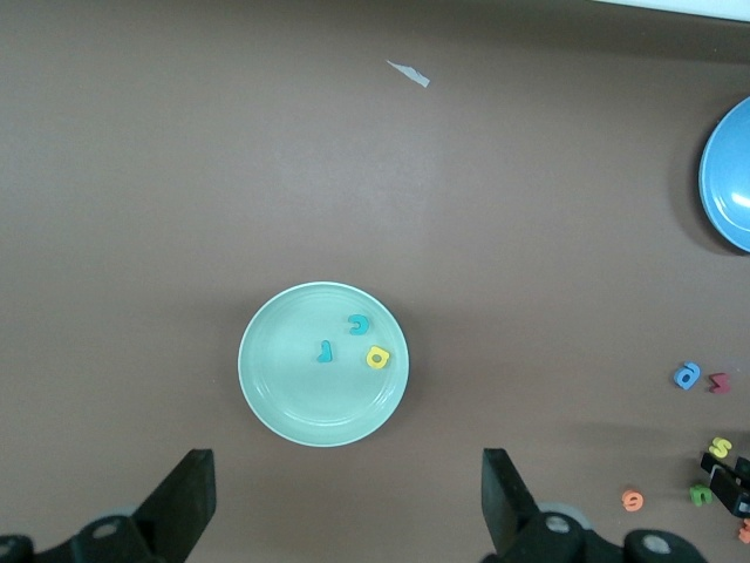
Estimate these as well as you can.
hand lateral shift for the green plate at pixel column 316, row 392 = left by 65 millimeters
gripper advance needed to reach the green plate = 377 millimeters
